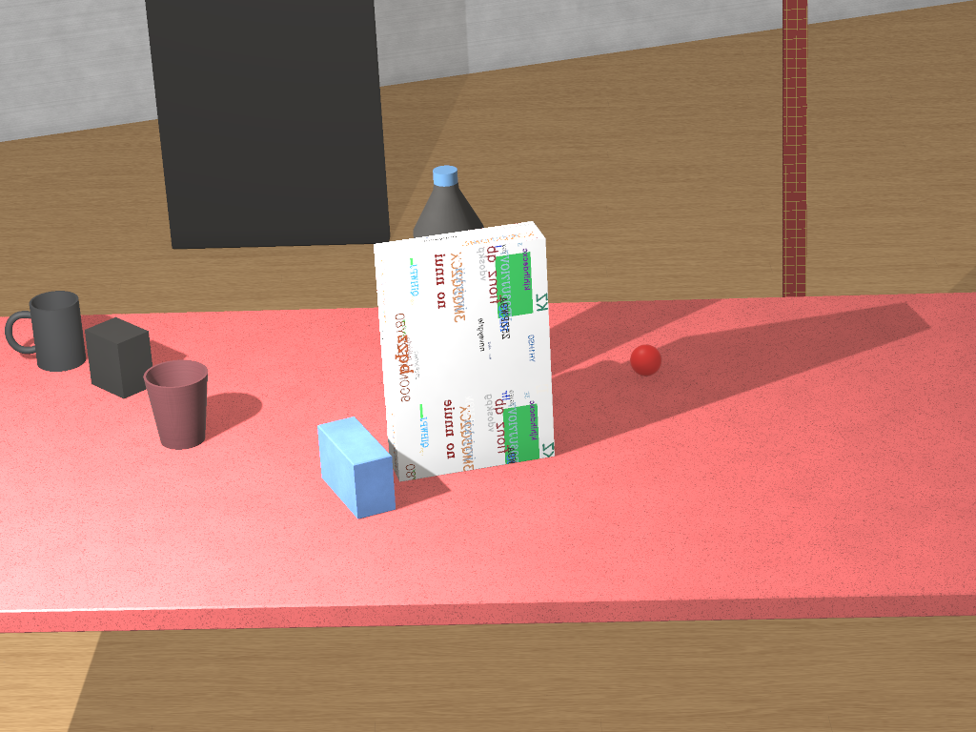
### farther from camera: the point at [487, 193] than the block at [118, 356]? Return a boolean.
true

### how far between the block at [118, 356] and the point at [180, 377]
I need it in feet.
0.4

### Along the viewing direction, how far away is the point at [180, 377] in feet?
10.7

### Need depth of the mug at [52, 331] from the camera. I need it in feet.
11.3

### Which of the point at [455, 464] and the point at [206, 304] is at the front, depth-wise?
point at [455, 464]

### What depth would a depth sensor at the camera report for the cup at [178, 402] in feet?
10.5

### which is nearer, the point at [636, 294] or the point at [390, 436]
point at [390, 436]

